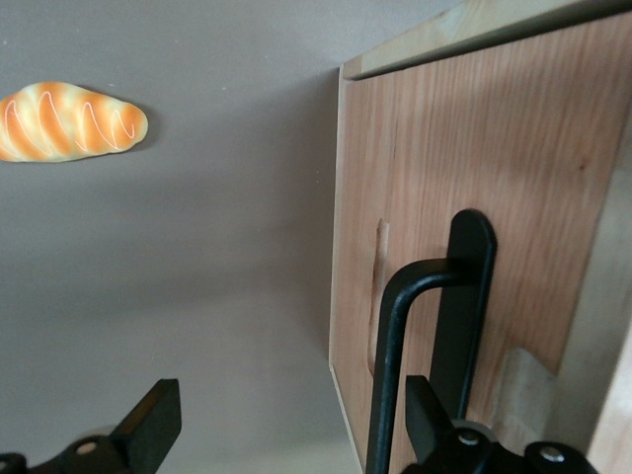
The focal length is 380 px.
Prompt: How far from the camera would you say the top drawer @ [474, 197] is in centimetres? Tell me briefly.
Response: From where the picture was taken, the top drawer @ [474, 197] is about 15.0 cm away.

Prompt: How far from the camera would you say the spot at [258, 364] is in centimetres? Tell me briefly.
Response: From where the picture was taken, the spot at [258, 364] is about 45.6 cm away.

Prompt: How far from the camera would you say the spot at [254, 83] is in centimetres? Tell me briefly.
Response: From where the picture was taken, the spot at [254, 83] is about 35.6 cm away.

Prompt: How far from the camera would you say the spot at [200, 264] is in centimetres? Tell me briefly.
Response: From where the picture was taken, the spot at [200, 264] is about 40.3 cm away.

